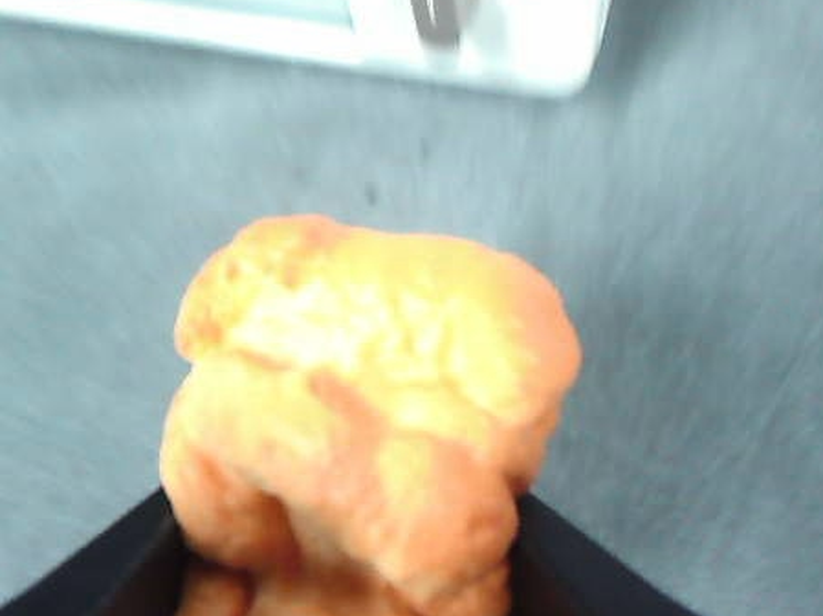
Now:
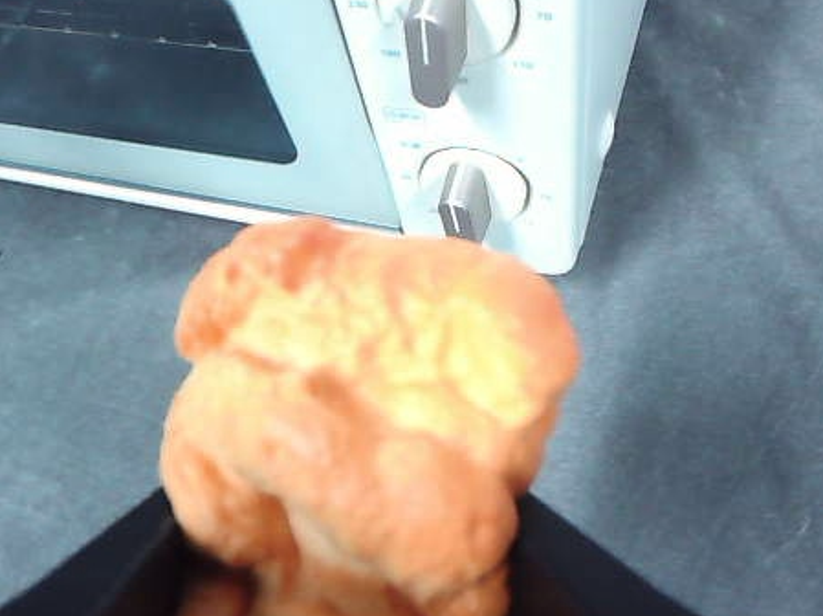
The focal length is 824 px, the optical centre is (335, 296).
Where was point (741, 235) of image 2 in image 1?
[801, 34]
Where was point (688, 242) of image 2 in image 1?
[731, 45]
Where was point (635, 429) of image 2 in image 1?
[658, 297]
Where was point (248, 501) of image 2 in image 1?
moved
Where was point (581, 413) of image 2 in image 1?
[589, 277]
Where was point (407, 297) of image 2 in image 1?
moved
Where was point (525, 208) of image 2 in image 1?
out of view
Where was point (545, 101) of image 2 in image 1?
out of view
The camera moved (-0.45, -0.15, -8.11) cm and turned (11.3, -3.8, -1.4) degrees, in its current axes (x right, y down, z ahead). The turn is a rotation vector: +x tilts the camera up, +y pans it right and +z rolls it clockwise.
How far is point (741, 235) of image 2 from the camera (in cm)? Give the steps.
Same point in image 1: (801, 34)
Lens distortion: small
With the camera's turn undone = (801, 34) rotated by (-11.3, 3.8, 1.4) degrees = (859, 210)
Disparity in x = 859 - 741 = 118 px
Pixels from centre = 859 - 335 = 524 px
Depth = (focal length · move right - pixels from centre · move ahead) / disparity = (824 · (-0.45) - 524 · (-8.11)) / 118 = (-370.8 - (-4249.64)) / 118 = 3878.84 / 118 = 32.9 cm
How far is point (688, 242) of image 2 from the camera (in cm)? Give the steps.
Same point in image 1: (731, 45)
Lens distortion: small
With the camera's turn undone = (731, 45) rotated by (-11.3, 3.8, 1.4) degrees = (788, 219)
Disparity in x = 788 - 688 = 100 px
Pixels from centre = 788 - 335 = 453 px
Depth = (focal length · move right - pixels from centre · move ahead) / disparity = (824 · (-0.45) - 453 · (-8.11)) / 100 = (-370.8 - (-3673.83)) / 100 = 3303.03 / 100 = 33.0 cm
